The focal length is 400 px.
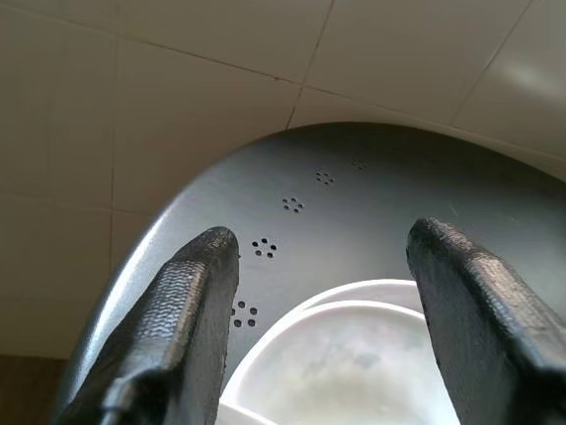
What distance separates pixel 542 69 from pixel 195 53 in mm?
373

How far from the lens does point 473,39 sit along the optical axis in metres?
0.402

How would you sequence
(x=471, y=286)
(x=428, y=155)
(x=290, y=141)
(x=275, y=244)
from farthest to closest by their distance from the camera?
(x=428, y=155) > (x=290, y=141) > (x=275, y=244) > (x=471, y=286)

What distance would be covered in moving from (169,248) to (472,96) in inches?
15.17

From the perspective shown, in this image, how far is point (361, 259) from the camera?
0.857 ft

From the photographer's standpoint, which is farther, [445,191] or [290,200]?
[445,191]

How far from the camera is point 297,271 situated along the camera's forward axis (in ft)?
0.784

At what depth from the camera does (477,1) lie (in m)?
0.378

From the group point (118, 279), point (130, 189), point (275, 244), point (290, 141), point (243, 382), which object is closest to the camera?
point (243, 382)

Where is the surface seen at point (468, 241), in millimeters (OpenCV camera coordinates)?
(38, 6, 81)

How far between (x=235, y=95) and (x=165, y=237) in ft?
0.781

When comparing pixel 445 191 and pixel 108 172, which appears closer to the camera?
pixel 445 191

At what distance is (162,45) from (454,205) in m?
0.312

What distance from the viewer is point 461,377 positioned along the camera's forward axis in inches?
2.80

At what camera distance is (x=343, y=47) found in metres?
0.396

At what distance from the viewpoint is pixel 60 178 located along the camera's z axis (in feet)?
1.607

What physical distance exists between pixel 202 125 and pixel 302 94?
11.7 cm

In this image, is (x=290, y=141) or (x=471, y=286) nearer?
(x=471, y=286)

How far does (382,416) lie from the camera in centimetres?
17.1

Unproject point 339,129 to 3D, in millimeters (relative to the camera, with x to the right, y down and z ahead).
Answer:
(56, -82, 396)

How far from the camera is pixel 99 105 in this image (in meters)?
0.425

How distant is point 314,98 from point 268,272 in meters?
0.257

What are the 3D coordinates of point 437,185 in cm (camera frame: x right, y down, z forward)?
(14.4, -2.5, 37.1)
